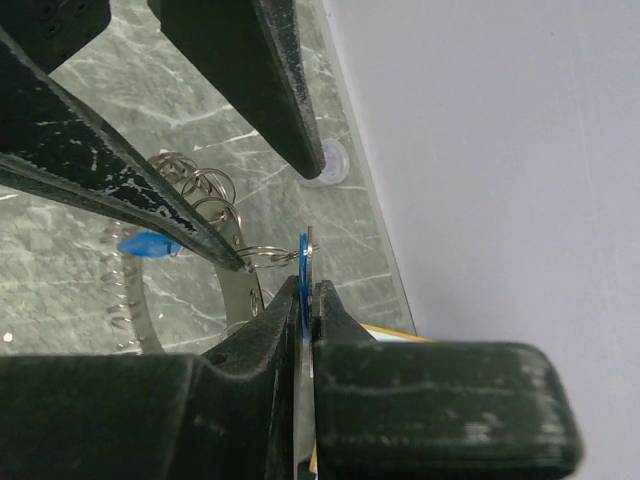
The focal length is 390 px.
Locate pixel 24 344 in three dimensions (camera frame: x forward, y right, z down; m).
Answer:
(0.353, -0.275, 0.098)

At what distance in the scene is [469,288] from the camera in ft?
1.972

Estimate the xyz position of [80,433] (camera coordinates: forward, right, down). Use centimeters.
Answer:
(3.0, -1.9, 1.5)

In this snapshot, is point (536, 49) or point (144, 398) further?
point (536, 49)

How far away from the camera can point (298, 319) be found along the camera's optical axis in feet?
0.324

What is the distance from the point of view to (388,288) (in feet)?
2.163

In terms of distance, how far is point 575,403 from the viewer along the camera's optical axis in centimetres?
53.2

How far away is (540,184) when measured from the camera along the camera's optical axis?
468 mm

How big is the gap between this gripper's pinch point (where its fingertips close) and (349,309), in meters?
0.465

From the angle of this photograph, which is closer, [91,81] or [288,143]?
[288,143]

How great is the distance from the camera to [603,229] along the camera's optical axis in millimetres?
435

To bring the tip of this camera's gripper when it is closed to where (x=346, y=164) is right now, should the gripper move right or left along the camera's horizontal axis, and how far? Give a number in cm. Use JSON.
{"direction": "right", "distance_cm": 2.9}

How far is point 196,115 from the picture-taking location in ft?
1.507

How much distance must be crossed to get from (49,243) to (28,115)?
36.8 cm

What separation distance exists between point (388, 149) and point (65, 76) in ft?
1.393

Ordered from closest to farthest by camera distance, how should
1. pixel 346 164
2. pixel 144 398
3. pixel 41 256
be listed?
pixel 144 398 < pixel 41 256 < pixel 346 164

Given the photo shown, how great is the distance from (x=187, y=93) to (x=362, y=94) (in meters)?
0.276

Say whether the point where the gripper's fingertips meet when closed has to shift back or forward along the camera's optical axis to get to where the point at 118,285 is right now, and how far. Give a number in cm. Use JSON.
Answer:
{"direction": "forward", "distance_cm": 25.3}

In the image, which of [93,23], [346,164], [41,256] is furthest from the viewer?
[346,164]

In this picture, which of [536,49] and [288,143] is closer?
[288,143]

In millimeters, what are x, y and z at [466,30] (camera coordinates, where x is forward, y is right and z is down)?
(464, 166, -246)

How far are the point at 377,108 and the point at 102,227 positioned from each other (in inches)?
16.26

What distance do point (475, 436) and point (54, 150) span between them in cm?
8.1

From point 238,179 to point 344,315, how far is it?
16.43 inches

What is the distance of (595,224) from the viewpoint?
43.8 cm

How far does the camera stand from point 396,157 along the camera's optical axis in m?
0.611

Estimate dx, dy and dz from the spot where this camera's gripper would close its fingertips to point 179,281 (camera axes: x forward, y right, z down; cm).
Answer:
(29.3, -16.4, 3.3)
